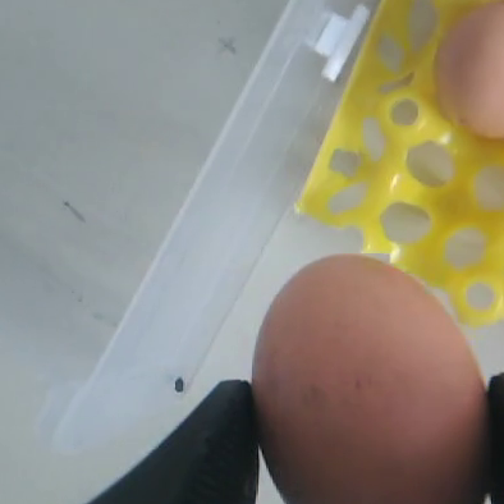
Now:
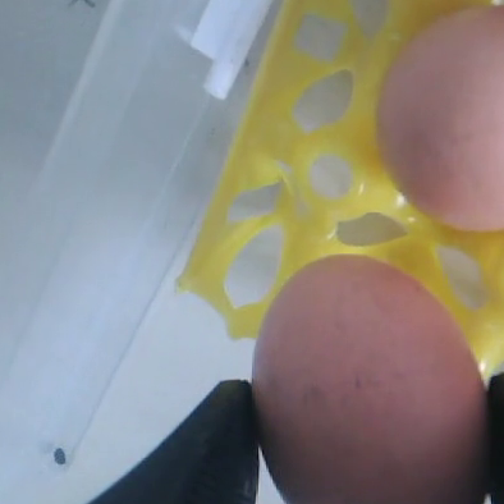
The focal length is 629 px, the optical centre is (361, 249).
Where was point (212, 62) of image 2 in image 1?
[328, 58]
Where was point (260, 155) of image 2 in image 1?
[355, 117]
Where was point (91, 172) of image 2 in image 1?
[226, 159]
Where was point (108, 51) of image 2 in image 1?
[244, 77]
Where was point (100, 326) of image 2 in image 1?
[222, 275]
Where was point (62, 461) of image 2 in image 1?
[180, 389]
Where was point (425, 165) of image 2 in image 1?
[467, 78]
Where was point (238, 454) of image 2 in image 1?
on the gripper
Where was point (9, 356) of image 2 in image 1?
[149, 304]
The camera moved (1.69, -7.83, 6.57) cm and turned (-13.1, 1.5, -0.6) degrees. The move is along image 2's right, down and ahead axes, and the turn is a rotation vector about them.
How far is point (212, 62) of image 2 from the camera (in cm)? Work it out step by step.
In image 1: (328, 58)
Lens distortion: small
With the camera's turn undone = (328, 58) rotated by (13.1, -1.5, 0.6) degrees = (310, -115)
Shift in y = -115 - 62 = -177 px
Pixels from centre = -115 - 249 = -364 px
Depth = (focal length * move down - pixels from centre * move ahead) / shift = (629 * (-7.83) - (-364) * 6.57) / (-177) = (-4925.07 - (-2391.48)) / (-177) = -2533.59 / (-177) = 14.3 cm
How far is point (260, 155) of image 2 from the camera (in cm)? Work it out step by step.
In image 1: (355, 117)
Lens distortion: small
With the camera's turn undone = (355, 117) rotated by (13.1, -1.5, 0.6) degrees = (340, -44)
Shift in y = -44 - 155 = -199 px
Pixels from centre = -44 - 249 = -293 px
Depth = (focal length * move down - pixels from centre * move ahead) / shift = (629 * (-7.83) - (-293) * 6.57) / (-199) = (-4925.07 - (-1925.01)) / (-199) = -3000.06 / (-199) = 15.1 cm
